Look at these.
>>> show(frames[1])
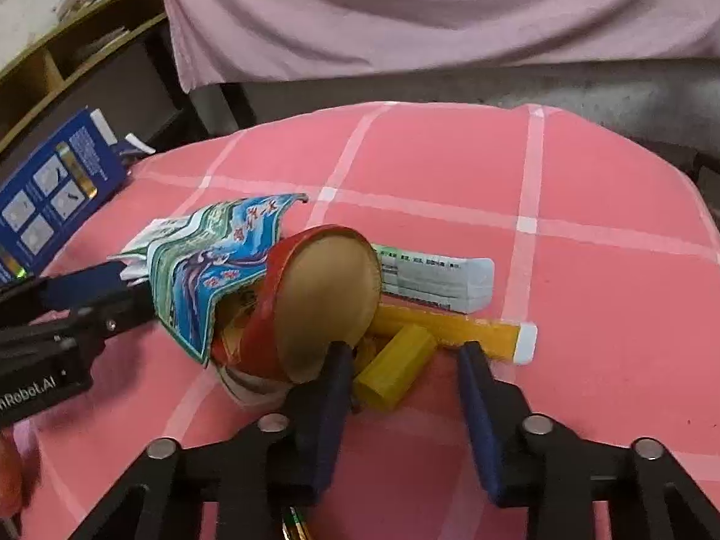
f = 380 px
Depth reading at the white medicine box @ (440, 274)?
approx. 0.135 m
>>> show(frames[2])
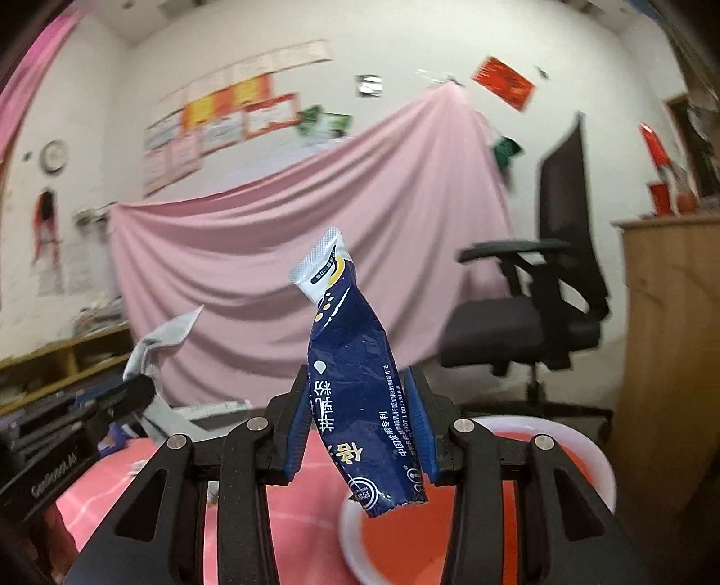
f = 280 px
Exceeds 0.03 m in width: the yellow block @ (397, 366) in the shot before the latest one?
no
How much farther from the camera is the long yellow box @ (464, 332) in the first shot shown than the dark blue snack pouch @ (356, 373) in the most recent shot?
0.021 m
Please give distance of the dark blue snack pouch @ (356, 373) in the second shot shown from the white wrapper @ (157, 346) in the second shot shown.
approx. 0.130 m
